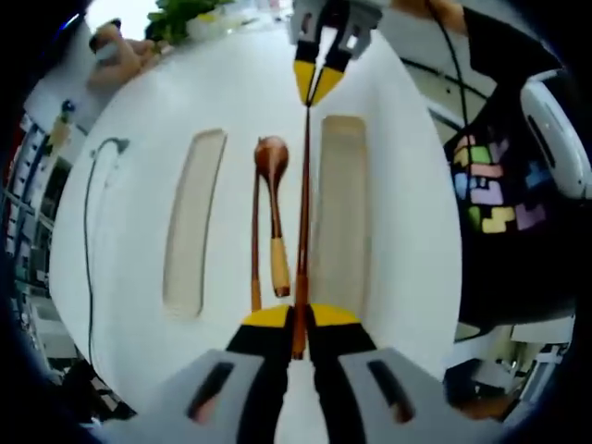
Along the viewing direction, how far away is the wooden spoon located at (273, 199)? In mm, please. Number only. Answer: 192
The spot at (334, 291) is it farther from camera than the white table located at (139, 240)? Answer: No.
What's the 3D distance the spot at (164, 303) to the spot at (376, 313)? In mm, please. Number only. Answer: 231
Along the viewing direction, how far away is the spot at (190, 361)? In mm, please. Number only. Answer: 146
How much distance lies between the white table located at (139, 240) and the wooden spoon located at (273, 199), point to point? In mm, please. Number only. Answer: 201
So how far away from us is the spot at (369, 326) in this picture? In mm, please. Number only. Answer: 151
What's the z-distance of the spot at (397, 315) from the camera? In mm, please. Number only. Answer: 151
